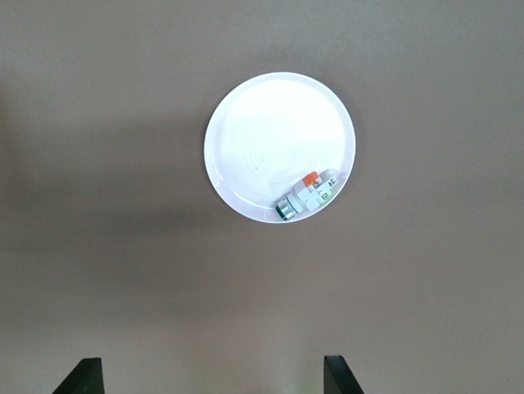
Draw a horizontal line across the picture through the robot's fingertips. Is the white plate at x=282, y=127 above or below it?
above
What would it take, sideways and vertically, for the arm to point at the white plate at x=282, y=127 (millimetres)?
right by 68, up by 146
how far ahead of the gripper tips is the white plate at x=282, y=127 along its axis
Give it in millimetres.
318
